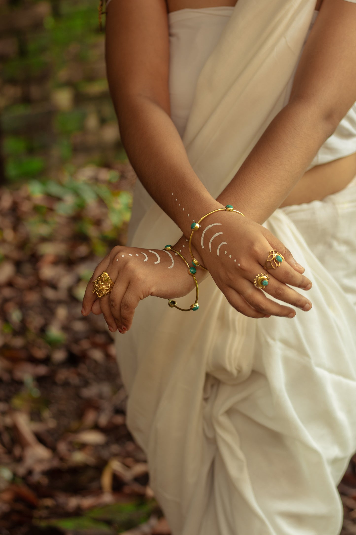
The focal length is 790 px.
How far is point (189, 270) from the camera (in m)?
0.71
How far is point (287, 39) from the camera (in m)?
0.77
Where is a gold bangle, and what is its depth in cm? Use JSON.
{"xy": [190, 273], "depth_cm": 71.1}
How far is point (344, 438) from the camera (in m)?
0.79
